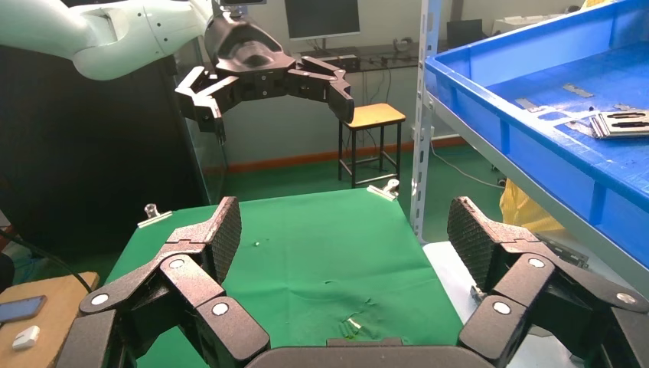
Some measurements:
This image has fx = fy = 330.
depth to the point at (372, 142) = 2.68 m.
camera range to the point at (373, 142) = 2.68 m.
